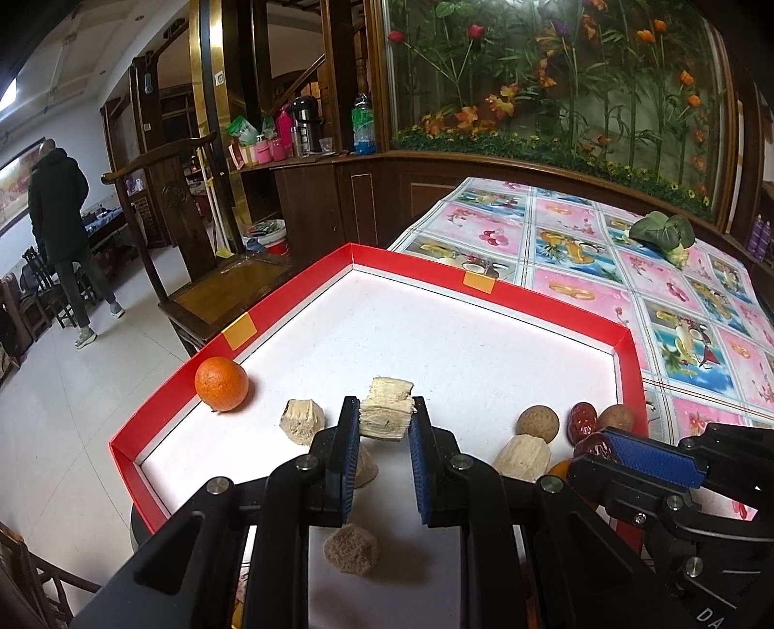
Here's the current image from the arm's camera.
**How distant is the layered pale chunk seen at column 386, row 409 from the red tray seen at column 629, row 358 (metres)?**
0.182

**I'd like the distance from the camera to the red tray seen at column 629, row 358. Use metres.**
0.159

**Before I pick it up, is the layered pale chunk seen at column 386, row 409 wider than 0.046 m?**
No

